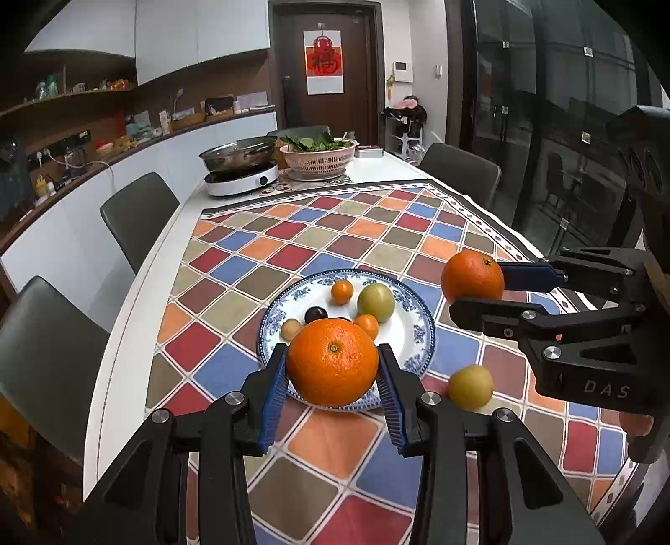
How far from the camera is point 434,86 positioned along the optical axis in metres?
1.470

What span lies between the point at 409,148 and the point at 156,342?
2.204m

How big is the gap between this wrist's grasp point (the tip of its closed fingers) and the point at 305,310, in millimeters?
216

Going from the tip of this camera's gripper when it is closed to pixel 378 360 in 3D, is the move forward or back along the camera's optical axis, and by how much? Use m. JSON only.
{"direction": "back", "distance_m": 0.023}

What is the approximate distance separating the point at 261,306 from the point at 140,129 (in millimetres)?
2235

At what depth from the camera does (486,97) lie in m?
1.184

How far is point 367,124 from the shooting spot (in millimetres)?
2100

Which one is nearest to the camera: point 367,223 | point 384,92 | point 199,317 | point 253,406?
point 253,406

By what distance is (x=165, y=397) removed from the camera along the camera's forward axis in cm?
24.6

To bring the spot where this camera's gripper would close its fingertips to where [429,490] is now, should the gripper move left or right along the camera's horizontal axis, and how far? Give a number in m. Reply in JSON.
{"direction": "right", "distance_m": 0.022}

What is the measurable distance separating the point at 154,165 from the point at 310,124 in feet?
4.538

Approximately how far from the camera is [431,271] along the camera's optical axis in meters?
0.403

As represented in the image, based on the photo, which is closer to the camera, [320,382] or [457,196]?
[320,382]

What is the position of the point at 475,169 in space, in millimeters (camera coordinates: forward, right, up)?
(680, 462, 375)

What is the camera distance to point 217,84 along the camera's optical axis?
141.1cm

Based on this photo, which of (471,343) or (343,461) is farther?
(471,343)

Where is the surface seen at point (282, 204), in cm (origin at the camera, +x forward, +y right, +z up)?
(63.4, -13.0, 20.7)

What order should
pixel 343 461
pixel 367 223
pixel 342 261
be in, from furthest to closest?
pixel 367 223, pixel 342 261, pixel 343 461

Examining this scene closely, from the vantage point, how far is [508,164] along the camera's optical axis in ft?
4.088

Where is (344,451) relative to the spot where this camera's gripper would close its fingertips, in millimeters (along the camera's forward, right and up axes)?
(77, 11, -123)

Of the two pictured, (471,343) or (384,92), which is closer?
(471,343)

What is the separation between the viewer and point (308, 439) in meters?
0.219

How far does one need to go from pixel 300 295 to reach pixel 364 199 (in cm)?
38.0

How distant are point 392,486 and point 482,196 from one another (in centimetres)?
76.7

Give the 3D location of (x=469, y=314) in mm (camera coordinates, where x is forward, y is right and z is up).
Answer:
(118, 70, -15)

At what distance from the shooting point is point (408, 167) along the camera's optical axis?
34.74 inches

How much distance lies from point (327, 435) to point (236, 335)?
0.584 ft
